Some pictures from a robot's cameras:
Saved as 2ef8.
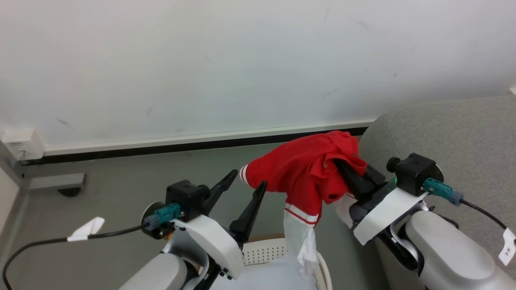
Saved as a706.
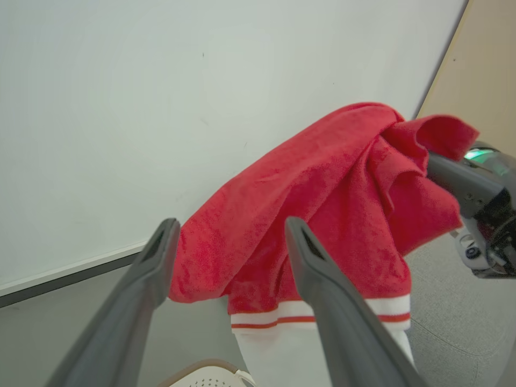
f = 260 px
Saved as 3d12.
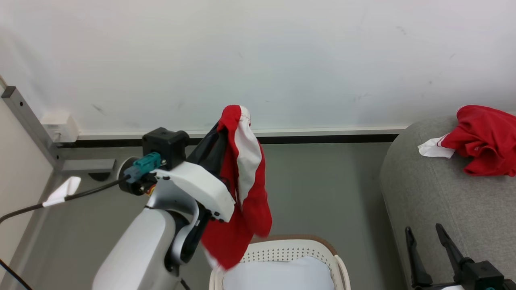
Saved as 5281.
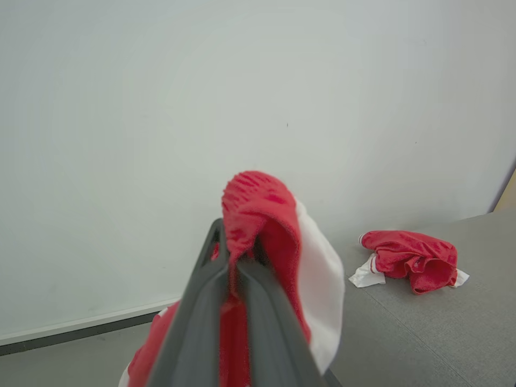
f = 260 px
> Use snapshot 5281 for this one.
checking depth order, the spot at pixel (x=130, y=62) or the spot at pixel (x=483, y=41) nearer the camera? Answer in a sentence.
Weighing the spot at pixel (x=130, y=62) against the spot at pixel (x=483, y=41) for camera distance, the nearer is the spot at pixel (x=130, y=62).
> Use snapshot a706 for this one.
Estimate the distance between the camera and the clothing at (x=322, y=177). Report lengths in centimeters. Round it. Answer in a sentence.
The clothing at (x=322, y=177) lies at roughly 14 centimeters from the camera.
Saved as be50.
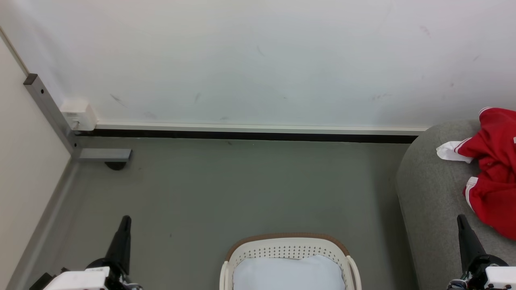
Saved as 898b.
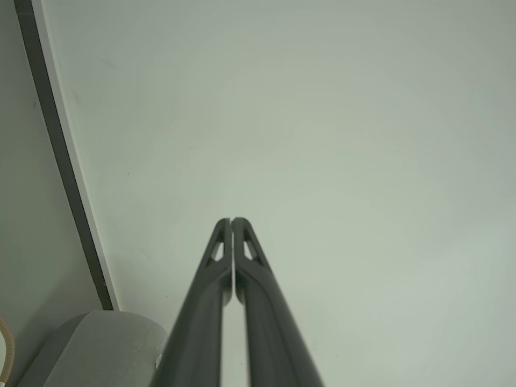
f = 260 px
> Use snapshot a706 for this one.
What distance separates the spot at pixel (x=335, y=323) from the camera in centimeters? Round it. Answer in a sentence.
The image puts the spot at pixel (x=335, y=323) at a depth of 7 centimeters.
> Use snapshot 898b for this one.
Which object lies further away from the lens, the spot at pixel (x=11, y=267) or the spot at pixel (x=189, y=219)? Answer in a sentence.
Seen from the camera, of the spot at pixel (x=11, y=267) and the spot at pixel (x=189, y=219) the further one is the spot at pixel (x=189, y=219).
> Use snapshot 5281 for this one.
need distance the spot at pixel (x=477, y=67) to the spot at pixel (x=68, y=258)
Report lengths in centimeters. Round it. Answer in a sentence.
The actual distance between the spot at pixel (x=477, y=67) and the spot at pixel (x=68, y=258) is close to 144 centimeters.
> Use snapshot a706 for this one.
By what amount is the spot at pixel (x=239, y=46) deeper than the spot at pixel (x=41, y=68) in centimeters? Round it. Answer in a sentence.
The front-to-back separation from the spot at pixel (x=41, y=68) back to the spot at pixel (x=239, y=46) is 26 centimeters.
